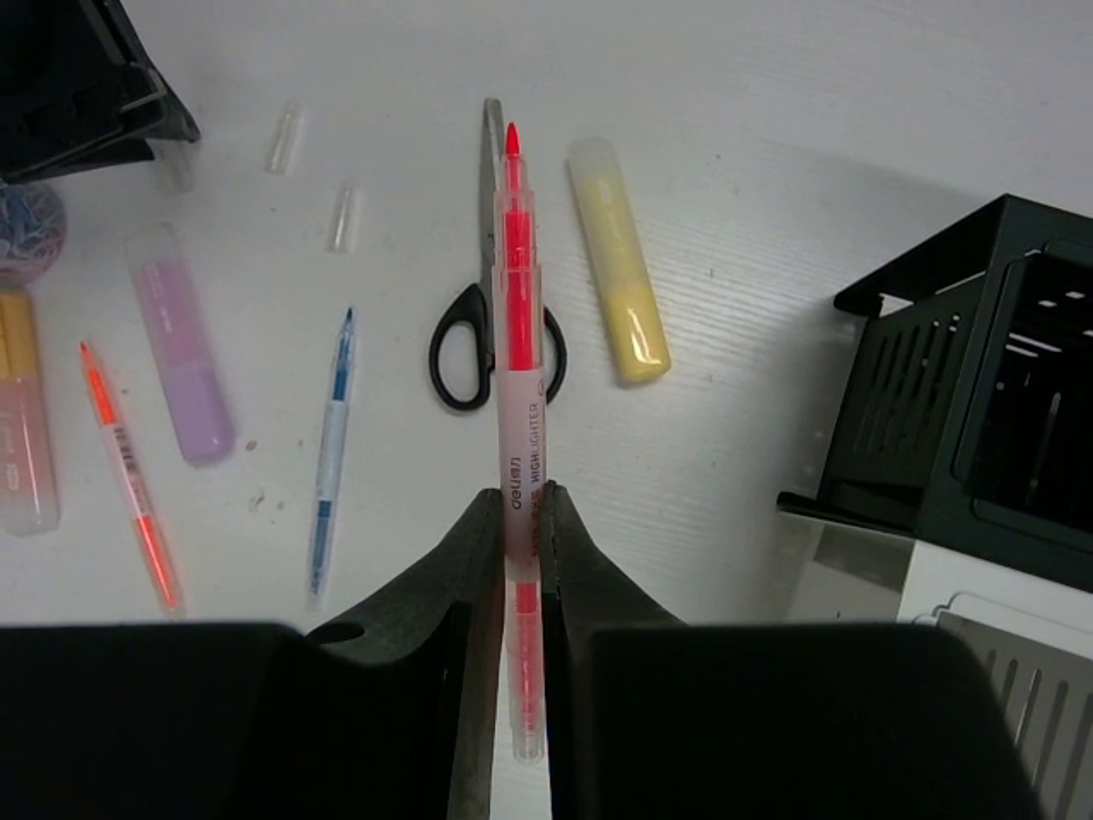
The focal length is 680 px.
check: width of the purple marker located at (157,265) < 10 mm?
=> Nope.
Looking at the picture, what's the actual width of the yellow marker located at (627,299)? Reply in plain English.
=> 23 mm or so.
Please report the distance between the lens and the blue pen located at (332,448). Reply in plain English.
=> I'd estimate 325 mm.
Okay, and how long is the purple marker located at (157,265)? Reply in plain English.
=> That's around 122 mm.
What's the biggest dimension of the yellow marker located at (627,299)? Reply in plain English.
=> Looks like 124 mm.
